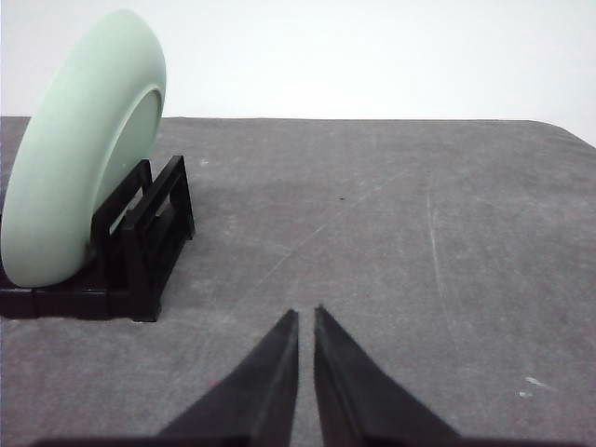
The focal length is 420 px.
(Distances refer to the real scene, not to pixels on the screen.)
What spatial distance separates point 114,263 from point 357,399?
0.845ft

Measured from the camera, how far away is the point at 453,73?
2.148 feet

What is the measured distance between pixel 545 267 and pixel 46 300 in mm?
384

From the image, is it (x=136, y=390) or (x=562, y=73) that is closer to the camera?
(x=136, y=390)

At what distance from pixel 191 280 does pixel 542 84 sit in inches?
24.44

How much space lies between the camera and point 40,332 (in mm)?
284

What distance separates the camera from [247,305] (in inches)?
12.19

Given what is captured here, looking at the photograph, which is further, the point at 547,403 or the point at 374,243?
the point at 374,243

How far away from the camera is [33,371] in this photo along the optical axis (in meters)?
0.257

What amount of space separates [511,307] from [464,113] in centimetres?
45.7

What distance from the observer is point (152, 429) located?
8.89 inches

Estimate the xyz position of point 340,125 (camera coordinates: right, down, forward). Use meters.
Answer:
(0.055, -0.156, 0.677)

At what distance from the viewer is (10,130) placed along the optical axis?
2.052 feet

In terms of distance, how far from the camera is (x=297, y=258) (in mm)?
361

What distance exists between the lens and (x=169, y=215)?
33.4cm

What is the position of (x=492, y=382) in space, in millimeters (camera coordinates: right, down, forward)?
(112, 96, 255)

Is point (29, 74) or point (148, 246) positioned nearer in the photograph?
point (148, 246)
